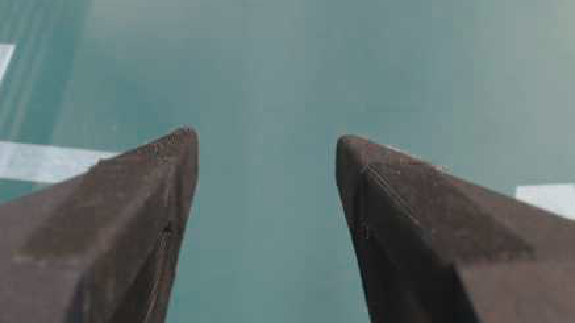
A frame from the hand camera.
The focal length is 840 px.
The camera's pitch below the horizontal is 50°.
